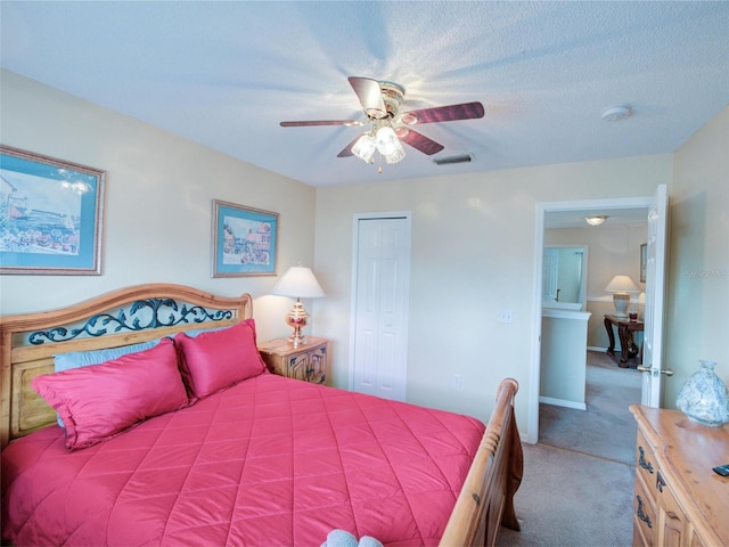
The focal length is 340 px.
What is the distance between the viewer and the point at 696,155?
2264mm

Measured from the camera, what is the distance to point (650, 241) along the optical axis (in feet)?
7.88

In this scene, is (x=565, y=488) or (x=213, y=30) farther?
(x=565, y=488)

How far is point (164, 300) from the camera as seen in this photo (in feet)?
8.09

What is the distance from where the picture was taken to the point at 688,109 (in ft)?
6.46

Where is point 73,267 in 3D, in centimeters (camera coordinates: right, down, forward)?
(-169, -4, 201)

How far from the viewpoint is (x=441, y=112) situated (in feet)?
5.04

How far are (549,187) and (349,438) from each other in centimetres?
268

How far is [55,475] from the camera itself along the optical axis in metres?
1.40

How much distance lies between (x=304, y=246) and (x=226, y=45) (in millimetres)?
2583

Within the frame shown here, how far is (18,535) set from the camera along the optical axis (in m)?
1.40

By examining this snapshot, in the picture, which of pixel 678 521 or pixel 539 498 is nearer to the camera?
pixel 678 521

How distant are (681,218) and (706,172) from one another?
439mm

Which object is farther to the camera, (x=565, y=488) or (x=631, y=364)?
(x=631, y=364)

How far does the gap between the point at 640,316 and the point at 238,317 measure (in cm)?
664

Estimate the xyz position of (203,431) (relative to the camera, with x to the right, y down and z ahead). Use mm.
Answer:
(-826, 808, 1768)

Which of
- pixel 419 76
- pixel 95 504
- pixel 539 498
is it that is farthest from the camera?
pixel 539 498

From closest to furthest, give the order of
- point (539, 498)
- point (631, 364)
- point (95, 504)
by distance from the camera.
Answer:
point (95, 504) → point (539, 498) → point (631, 364)

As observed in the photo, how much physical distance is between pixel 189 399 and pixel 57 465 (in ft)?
2.35

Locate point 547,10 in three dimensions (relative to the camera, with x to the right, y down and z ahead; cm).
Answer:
(67, -97, 127)

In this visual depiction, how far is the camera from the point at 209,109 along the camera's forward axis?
7.03ft

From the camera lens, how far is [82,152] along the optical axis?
2051mm

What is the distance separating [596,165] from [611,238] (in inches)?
180
